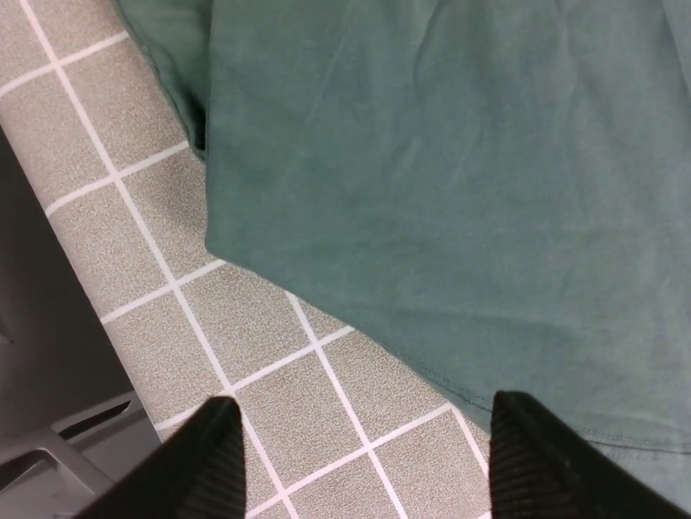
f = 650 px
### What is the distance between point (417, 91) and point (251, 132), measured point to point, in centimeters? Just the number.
7.1

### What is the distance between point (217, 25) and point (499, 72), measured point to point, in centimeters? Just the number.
11.8

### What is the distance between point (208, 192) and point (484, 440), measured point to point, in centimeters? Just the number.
15.8

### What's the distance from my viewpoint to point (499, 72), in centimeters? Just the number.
27.7

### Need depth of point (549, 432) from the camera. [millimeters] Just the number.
97

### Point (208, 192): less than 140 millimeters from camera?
No.

